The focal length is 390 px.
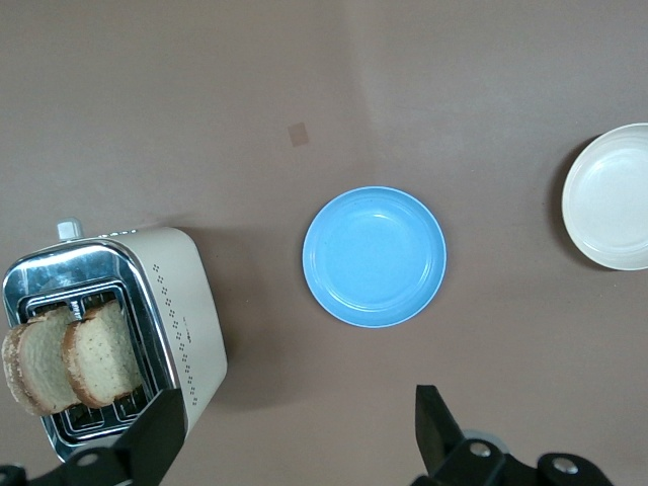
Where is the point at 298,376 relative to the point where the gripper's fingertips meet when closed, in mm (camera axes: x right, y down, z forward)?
(-34, 133, 428)

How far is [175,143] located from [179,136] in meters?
0.012

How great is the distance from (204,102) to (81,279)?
0.951 feet

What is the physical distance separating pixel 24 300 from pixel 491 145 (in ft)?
1.944

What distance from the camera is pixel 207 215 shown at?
1.850 ft

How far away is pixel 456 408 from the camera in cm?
59.4

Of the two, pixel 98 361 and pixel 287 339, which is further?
pixel 287 339

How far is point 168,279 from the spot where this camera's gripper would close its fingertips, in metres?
0.326

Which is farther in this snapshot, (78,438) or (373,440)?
(373,440)

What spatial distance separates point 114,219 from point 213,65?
0.261 m

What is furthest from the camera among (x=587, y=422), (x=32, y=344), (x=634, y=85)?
(x=587, y=422)

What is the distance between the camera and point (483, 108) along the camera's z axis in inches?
21.23

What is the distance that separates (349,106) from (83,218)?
1.365 ft

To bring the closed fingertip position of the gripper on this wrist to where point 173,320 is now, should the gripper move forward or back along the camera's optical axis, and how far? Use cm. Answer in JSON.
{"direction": "forward", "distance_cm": 26.6}

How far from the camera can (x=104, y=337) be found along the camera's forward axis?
400mm

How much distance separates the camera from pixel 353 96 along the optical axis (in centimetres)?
54.0

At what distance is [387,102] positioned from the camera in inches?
21.28

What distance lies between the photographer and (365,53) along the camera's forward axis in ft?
1.749

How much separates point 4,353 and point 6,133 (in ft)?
1.184

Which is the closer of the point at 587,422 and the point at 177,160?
the point at 177,160

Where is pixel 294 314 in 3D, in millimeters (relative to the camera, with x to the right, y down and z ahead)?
(-49, 99, 580)

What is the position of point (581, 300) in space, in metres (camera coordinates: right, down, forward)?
(0.373, 0.078, 0.570)

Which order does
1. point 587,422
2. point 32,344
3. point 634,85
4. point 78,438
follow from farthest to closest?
point 587,422 > point 634,85 > point 78,438 > point 32,344

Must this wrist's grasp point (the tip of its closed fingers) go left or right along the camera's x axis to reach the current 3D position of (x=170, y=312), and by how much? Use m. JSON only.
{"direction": "left", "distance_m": 0.162}

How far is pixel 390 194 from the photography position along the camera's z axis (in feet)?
1.764

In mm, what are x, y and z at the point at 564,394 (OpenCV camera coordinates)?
(359, 223, 588)

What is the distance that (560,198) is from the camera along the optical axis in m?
0.553
